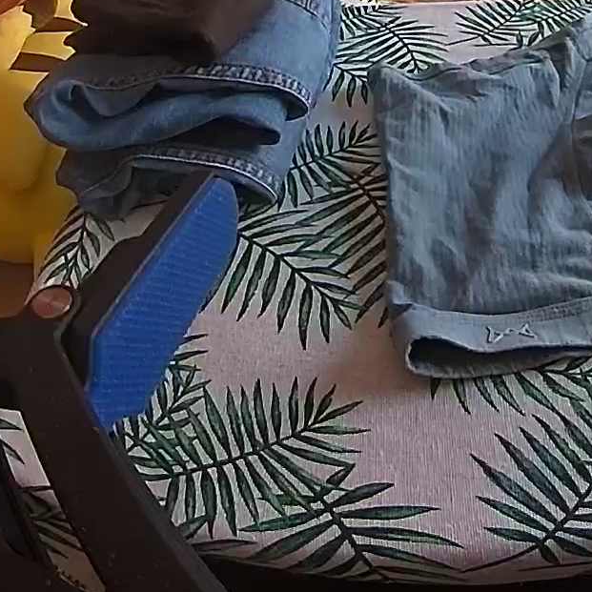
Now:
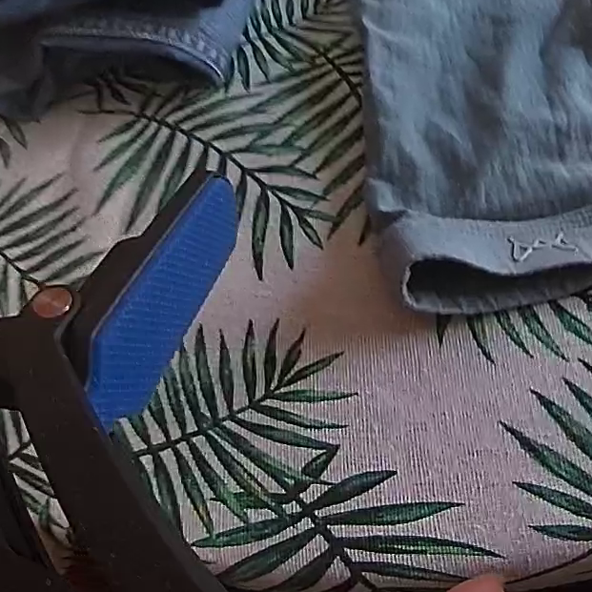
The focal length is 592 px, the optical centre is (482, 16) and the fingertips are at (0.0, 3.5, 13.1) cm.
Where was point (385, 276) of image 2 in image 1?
[395, 350]
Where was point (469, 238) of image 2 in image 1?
[457, 325]
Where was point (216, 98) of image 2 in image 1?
[271, 213]
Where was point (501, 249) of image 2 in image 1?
[480, 334]
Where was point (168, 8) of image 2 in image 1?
[234, 143]
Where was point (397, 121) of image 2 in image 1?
[410, 239]
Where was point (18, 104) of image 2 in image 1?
[107, 206]
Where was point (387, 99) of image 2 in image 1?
[404, 222]
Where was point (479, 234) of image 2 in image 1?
[464, 322]
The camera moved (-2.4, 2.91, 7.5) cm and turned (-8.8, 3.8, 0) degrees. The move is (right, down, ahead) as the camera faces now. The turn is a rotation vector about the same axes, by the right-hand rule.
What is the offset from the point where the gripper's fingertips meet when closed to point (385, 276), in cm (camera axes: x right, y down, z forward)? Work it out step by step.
Same point in image 1: (395, 350)
Lens distortion: too large to triangulate
Estimated depth ≈ 18.6 cm
Right of the camera ≈ -3.3 cm
Down from the camera ≈ 8.8 cm
Offset = (right, down, depth) - fingertips = (-3.3, 8.8, 18.6) - (0.0, 3.5, 13.1) = (-3.3, 5.3, 5.5) cm
Would closing now pinch that exact spot? no
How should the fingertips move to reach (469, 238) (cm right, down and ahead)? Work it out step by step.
Same point in image 1: (457, 325)
Lens distortion: large, but it has little effect on this depth
Without the rotation = (457, 325) rotated by (8.8, -3.8, 0) degrees = (420, 218)
Shift in x = 420 - 469 = -49 px
Pixels from centre = 420 - 482 = -62 px
Depth = (focal length × move right - pixels from centre × move ahead) / shift = (592 × (-2.4) - (-62) × 7.5) / (-49) = (-1420.8 - (-465)) / (-49) = -955.8 / (-49) = 19.5 cm
Right of the camera ≈ -0.4 cm
Down from the camera ≈ 7.7 cm
Offset = (right, down, depth) - fingertips = (-0.4, 7.7, 19.5) - (0.0, 3.5, 13.1) = (-0.4, 4.2, 6.4) cm
Would closing now pinch that exact spot? no
